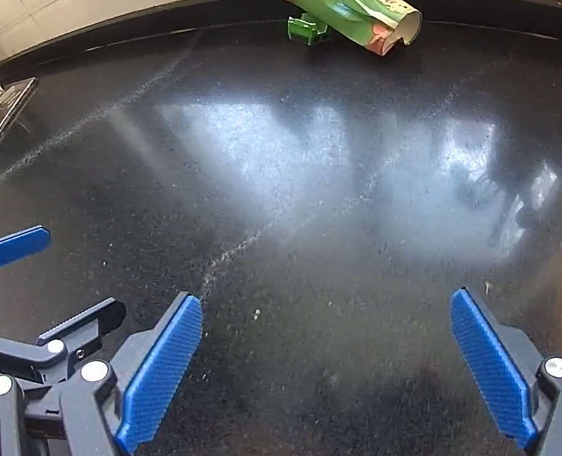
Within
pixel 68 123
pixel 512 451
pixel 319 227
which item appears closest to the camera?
pixel 512 451

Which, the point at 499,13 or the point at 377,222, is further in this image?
the point at 499,13

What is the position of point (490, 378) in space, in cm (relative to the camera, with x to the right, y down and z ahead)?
(5.4, 4.1, 8.0)

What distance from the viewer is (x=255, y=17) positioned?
0.390 meters

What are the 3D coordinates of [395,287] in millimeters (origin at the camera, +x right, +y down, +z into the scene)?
(68, 37, 214)

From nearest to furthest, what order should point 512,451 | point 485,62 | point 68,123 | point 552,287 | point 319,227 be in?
1. point 512,451
2. point 552,287
3. point 319,227
4. point 485,62
5. point 68,123

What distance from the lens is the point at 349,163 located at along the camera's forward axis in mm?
263

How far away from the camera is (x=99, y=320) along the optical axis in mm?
167

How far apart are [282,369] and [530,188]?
0.205 m

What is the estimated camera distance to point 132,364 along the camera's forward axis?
85 millimetres

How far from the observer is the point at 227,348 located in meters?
0.228

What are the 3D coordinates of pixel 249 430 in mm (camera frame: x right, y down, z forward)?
(-22, 123, 200)

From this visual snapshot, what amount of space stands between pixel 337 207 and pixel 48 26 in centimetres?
66.8

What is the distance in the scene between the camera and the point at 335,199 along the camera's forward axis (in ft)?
0.831

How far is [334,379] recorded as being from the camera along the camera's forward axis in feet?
0.658

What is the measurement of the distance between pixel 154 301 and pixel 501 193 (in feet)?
0.847

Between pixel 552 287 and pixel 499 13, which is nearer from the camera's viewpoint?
pixel 552 287

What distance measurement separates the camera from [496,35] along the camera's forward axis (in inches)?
11.16

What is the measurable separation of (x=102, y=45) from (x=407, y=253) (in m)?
0.579

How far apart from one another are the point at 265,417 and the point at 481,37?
1.229 feet

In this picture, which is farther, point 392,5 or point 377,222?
point 392,5

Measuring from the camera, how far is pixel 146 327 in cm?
25.2

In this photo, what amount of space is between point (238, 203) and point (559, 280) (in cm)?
23.2
